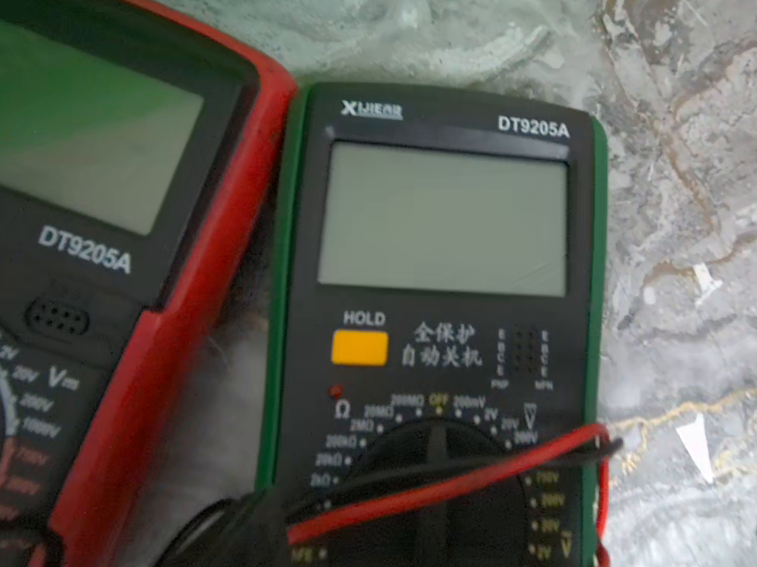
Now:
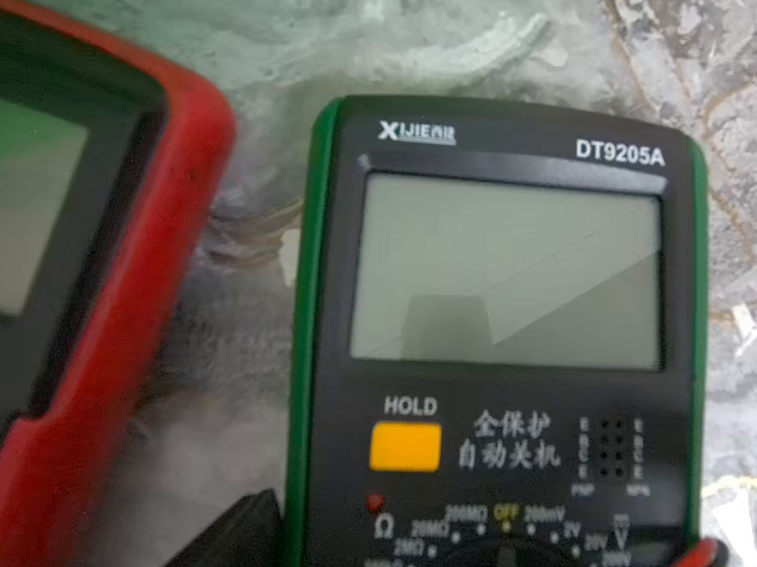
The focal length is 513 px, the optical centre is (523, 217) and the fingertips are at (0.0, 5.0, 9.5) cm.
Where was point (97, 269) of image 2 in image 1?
[207, 200]
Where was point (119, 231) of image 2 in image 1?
[223, 174]
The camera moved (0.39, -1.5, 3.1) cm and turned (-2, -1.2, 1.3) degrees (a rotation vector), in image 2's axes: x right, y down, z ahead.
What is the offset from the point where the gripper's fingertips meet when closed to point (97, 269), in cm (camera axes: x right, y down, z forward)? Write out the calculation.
Match in image 1: (207, 200)
Lens distortion: small
Corrected for the turn = (207, 200) rotated by (2, 1.2, -1.3) degrees = (221, 189)
Shift in x = 221 - 97 = 124 px
Pixels from centre = 221 - 523 = -302 px
Depth = (focal length * move right - pixels from centre * move ahead) / shift = (513 * 0.39 - (-302) * 3.1) / 124 = (200.07 - (-936.2)) / 124 = 1136.27 / 124 = 9.2 cm
Right of the camera = (x - centre x) * depth / focal length = (97 - 523) * 9.2 / 513 = -7.6 cm
Down from the camera = (y - centre y) * depth / focal length = (269 - 217) * 9.2 / 513 = 0.9 cm
Offset = (right, down, depth) - fingertips = (-7.6, 0.9, 9.2) - (0.0, 5.0, 9.5) = (-7.6, -4.1, -0.3) cm
If I closed now, would that point be between the fingertips? no
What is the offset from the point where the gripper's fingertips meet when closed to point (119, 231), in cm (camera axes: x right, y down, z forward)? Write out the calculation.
Match in image 1: (223, 174)
Lens distortion: small
Corrected for the turn = (223, 174) rotated by (2, 1.2, -1.3) degrees = (235, 163)
Shift in x = 235 - 119 = 116 px
Pixels from centre = 235 - 523 = -288 px
Depth = (focal length * move right - pixels from centre * move ahead) / shift = (513 * 0.39 - (-288) * 3.1) / 116 = (200.07 - (-892.8)) / 116 = 1092.87 / 116 = 9.4 cm
Right of the camera = (x - centre x) * depth / focal length = (119 - 523) * 9.4 / 513 = -7.4 cm
Down from the camera = (y - centre y) * depth / focal length = (231 - 217) * 9.4 / 513 = 0.3 cm
Offset = (right, down, depth) - fingertips = (-7.4, 0.3, 9.4) - (0.0, 5.0, 9.5) = (-7.4, -4.7, -0.1) cm
If I closed now, would that point be between the fingertips? no
